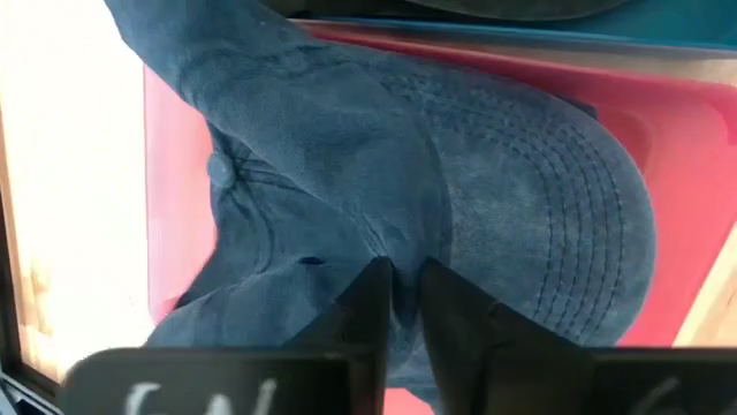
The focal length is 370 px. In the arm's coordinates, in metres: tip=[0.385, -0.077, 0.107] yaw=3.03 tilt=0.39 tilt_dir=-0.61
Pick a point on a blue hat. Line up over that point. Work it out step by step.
Blue hat: at (438, 173)
Going straight down, the gripper lands at: (459, 211)
Gap right in the image ≈ 0.006 m (measured in the arm's xy plane; from this camera angle, the point appears left of the landing spot)
Gap up in the image ≈ 0.029 m
Image right, in the arm's axes = (cos(yaw), sin(yaw)) = (cos(3.03), sin(3.03)) = (-0.994, 0.111)
Image up, in the arm's axes = (-sin(yaw), cos(yaw)) = (-0.111, -0.994)
Move = gap right × image right + gap up × image up = 0.006 × (-0.994, 0.111) + 0.029 × (-0.111, -0.994) = (-0.009, -0.028) m
New position = tip + move = (0.385, -0.077) + (-0.009, -0.028) = (0.376, -0.105) m
Length of the move = √((-0.009)² + (-0.028)²) = 0.029 m
Lined up already (within 0.02 m)? 0.029 ≥ 0.02, so no
